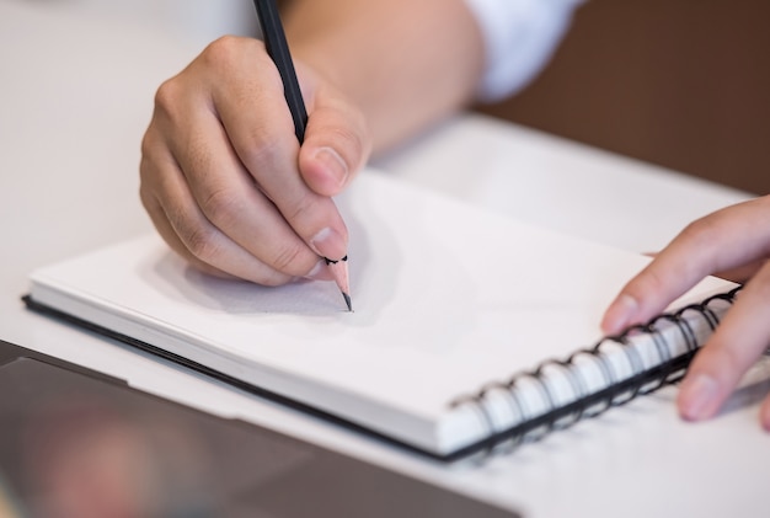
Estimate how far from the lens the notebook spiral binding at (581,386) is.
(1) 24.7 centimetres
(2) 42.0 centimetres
(2)
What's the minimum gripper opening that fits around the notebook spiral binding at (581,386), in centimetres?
1.8 centimetres
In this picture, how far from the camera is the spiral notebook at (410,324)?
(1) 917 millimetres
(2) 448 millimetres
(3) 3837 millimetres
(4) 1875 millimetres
(2)
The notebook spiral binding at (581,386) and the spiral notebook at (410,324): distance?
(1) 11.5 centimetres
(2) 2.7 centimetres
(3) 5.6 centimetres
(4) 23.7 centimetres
(3)
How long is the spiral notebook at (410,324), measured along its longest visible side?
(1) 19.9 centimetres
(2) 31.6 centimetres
(1)
